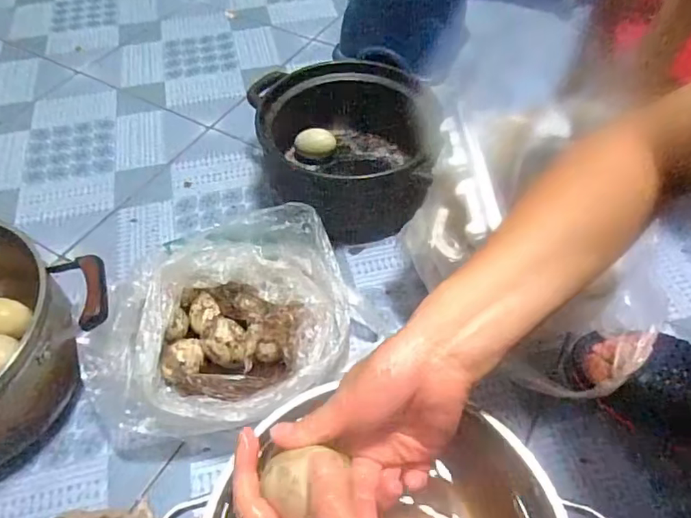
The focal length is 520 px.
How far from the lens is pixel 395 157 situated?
78.0cm

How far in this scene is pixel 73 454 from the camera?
1.753 feet

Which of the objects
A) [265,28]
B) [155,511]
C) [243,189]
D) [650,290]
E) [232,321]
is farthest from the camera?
[265,28]

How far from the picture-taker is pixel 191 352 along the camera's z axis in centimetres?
55.7

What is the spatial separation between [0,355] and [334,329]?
1.199 feet

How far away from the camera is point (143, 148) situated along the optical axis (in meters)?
0.80

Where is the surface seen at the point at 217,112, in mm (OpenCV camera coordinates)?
(-207, -238, 844)

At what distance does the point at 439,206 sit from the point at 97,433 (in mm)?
434

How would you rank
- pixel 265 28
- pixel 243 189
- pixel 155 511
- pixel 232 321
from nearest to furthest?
pixel 155 511 → pixel 232 321 → pixel 243 189 → pixel 265 28

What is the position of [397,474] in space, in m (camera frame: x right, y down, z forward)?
(0.035, 0.143, 0.344)

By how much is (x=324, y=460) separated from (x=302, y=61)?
846 mm

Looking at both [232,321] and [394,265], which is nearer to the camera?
[232,321]

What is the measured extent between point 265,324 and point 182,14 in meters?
0.75

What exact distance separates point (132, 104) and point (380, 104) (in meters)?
0.42

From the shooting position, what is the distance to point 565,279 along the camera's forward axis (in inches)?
13.16

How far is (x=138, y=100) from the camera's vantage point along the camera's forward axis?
2.863 ft

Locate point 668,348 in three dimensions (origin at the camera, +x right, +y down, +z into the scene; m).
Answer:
(0.331, 0.091, 0.531)

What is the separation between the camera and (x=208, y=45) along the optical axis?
0.98 meters

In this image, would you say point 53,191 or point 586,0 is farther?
point 586,0

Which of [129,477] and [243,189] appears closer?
[129,477]

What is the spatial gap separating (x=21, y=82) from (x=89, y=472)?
721 mm

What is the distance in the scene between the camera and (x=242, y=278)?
1.879 feet

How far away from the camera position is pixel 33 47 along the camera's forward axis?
0.96 m
